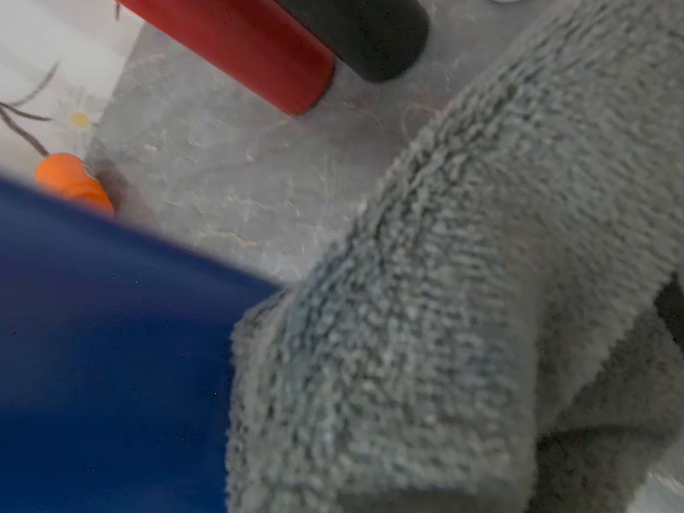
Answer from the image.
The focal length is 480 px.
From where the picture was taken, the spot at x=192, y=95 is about 19.8 inches away.
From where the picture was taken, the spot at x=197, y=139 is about 18.6 inches away.
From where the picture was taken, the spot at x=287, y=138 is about 15.2 inches away.
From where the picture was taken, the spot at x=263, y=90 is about 13.9 inches away.
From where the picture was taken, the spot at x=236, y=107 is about 17.5 inches away.
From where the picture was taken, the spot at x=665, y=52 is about 2.4 inches away.
